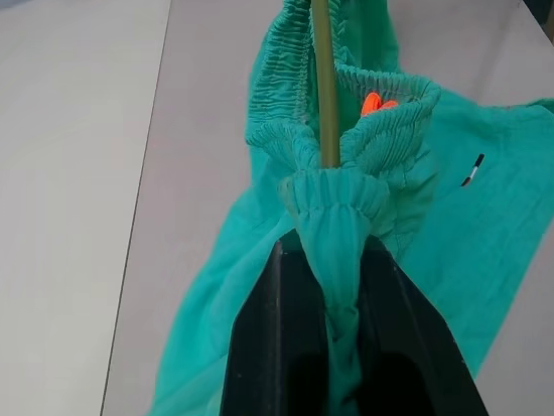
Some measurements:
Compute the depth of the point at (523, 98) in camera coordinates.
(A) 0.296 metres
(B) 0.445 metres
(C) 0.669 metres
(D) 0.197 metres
(A) 0.296 metres
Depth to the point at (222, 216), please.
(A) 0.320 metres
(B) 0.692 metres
(A) 0.320 metres
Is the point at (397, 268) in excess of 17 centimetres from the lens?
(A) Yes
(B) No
(B) No
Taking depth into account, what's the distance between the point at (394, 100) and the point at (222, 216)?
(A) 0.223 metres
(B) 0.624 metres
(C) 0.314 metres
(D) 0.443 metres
(A) 0.223 metres
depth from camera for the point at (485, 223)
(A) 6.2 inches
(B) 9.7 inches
(B) 9.7 inches
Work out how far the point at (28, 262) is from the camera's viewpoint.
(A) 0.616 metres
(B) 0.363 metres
(B) 0.363 metres
